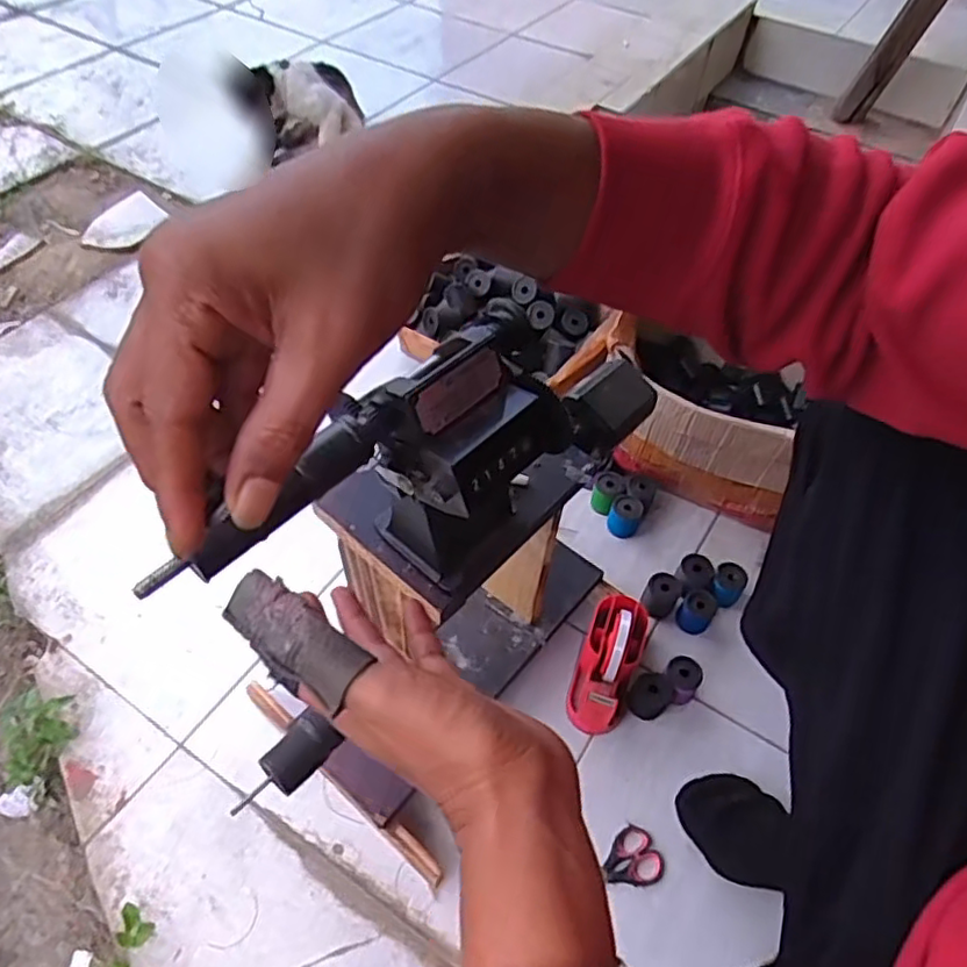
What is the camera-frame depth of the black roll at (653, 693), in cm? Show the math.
Edge pixels: (650, 671), (650, 720)
Actual size parallel to the image plane ≈ 6.0 cm
Size in the image = 720 - 671 = 49 px
Focal length ≈ 700 px
Distance = focal length * actual size / size in the image = 700 * 6.0 / 49 = 85.7 cm
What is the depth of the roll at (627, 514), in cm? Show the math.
Edge pixels: (625, 495), (625, 539)
Actual size parallel to the image plane ≈ 6.4 cm
Size in the image = 539 - 495 = 44 px
Distance = focal length * actual size / size in the image = 700 * 6.4 / 44 = 101.8 cm
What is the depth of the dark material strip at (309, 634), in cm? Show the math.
Edge pixels: (233, 591), (350, 686)
Actual size parallel to the image plane ≈ 6.6 cm
Size in the image = sqrt((350 - 233)^2 + (686 - 591)^2) = 151 px
Distance = focal length * actual size / size in the image = 700 * 6.6 / 151 = 30.6 cm
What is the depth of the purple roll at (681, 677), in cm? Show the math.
Edge pixels: (682, 655), (682, 705)
Actual size parallel to the image plane ≈ 6.2 cm
Size in the image = 705 - 655 = 50 px
Distance = focal length * actual size / size in the image = 700 * 6.2 / 50 = 86.8 cm
